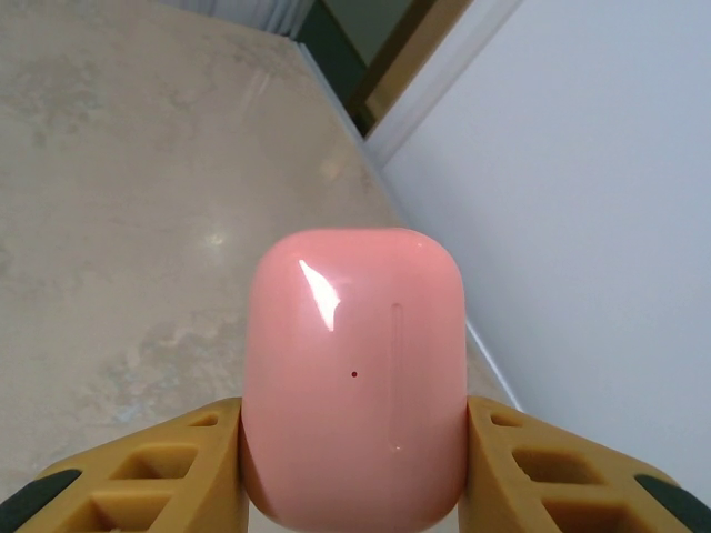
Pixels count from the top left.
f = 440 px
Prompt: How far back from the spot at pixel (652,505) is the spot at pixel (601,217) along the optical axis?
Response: 46.8 cm

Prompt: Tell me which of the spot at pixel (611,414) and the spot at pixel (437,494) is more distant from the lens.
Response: The spot at pixel (611,414)

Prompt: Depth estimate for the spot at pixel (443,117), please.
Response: 67.3 cm

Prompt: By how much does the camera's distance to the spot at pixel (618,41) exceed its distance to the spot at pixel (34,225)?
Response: 14.3 cm

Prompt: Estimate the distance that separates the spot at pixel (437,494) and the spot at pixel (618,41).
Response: 58.2 cm

